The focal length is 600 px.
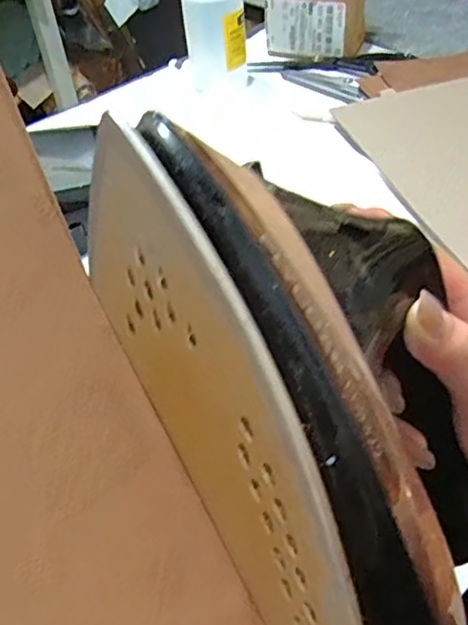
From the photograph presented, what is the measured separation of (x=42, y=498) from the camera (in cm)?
16.0

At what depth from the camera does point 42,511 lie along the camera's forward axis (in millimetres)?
159

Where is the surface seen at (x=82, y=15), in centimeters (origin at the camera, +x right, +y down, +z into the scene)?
(-47.5, -92.7, 187.4)

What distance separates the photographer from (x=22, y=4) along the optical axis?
1.64 m

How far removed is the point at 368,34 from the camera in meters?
0.89

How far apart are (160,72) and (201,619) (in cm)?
83.0

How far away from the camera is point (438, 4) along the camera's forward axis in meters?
0.95

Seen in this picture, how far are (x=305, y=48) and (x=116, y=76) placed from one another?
4.356ft

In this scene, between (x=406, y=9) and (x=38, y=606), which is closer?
(x=38, y=606)

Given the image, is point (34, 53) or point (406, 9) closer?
point (406, 9)

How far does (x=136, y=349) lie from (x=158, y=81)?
766 millimetres

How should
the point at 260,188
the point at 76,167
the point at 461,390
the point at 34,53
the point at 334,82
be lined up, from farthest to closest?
1. the point at 34,53
2. the point at 334,82
3. the point at 76,167
4. the point at 461,390
5. the point at 260,188

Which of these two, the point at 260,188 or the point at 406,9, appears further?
the point at 406,9

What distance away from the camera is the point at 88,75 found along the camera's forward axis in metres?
1.96

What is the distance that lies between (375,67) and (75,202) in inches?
18.27

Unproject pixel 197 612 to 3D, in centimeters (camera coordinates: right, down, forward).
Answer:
(-1.0, 8.6, 17.4)

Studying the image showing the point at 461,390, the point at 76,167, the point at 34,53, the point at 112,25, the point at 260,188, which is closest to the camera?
the point at 260,188

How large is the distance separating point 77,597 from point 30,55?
6.211 feet

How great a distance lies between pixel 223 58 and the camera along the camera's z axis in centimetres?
82.1

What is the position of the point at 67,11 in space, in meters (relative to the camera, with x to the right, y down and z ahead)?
(-0.515, -0.932, 1.856)

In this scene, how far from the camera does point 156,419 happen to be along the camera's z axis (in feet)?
0.61

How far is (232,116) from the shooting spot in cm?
87.2

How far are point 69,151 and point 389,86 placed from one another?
15.99 inches
